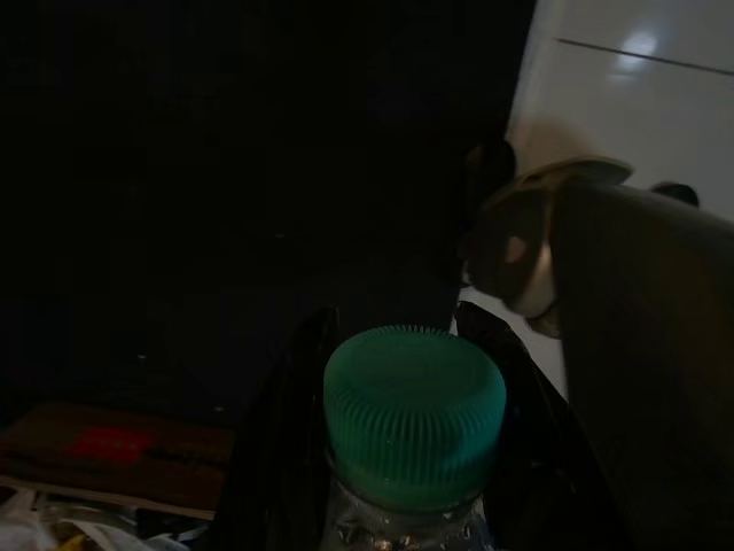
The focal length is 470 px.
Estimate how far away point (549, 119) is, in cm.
60.7
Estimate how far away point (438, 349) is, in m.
0.077
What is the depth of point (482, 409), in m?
0.068
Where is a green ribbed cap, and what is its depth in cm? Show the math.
Pixel: (414, 396)
Edge pixels: (414, 327), (414, 511)
Size in pixels = 511 − 327 = 184 px
Real size ≈ 2.9 cm
Distance = focal length × real size / size in pixels = 470 × 2.9 / 184 = 7.4 cm
